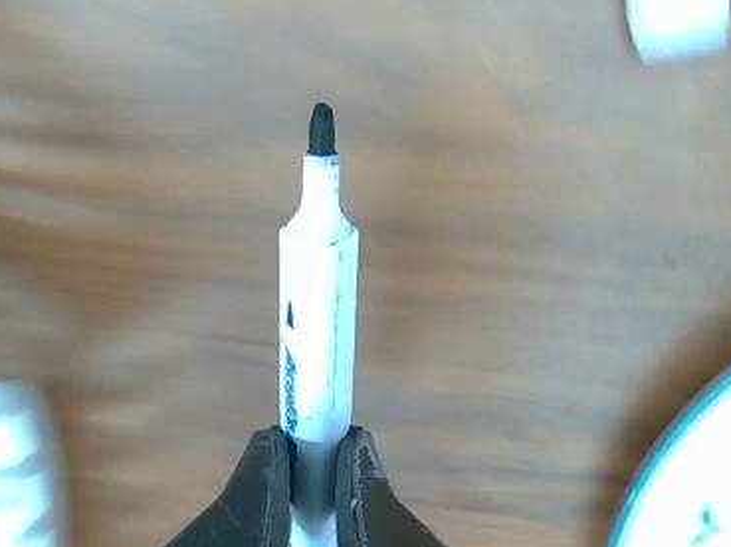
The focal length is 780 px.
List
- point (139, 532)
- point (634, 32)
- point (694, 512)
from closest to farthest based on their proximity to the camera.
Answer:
point (634, 32), point (694, 512), point (139, 532)

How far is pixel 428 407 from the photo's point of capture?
246mm

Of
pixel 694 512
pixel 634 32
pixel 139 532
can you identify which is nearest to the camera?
pixel 634 32

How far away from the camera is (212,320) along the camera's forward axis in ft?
0.812

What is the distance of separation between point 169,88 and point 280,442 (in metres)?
0.138

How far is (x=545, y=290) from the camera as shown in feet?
0.771

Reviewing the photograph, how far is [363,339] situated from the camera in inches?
9.59

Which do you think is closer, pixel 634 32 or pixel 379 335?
pixel 634 32

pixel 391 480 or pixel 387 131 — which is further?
pixel 391 480

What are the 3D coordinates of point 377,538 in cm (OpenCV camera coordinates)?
(0.1, 3.2, 9.1)

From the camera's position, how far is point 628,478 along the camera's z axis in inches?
9.59

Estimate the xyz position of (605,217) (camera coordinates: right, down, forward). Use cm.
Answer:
(6.8, -1.6, 22.9)

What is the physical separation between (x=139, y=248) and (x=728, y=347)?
0.594 feet

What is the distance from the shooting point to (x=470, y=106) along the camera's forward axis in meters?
0.227

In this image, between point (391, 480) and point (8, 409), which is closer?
point (8, 409)

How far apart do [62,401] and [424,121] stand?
151mm

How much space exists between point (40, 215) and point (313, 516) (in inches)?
6.62

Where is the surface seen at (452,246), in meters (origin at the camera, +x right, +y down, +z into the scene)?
(0.026, -0.008, 0.235)

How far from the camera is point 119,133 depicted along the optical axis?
9.41 inches

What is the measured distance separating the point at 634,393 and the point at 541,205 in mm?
64

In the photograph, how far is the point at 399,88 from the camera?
8.99 inches

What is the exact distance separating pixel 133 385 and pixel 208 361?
28mm

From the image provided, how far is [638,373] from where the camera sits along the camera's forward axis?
237 mm
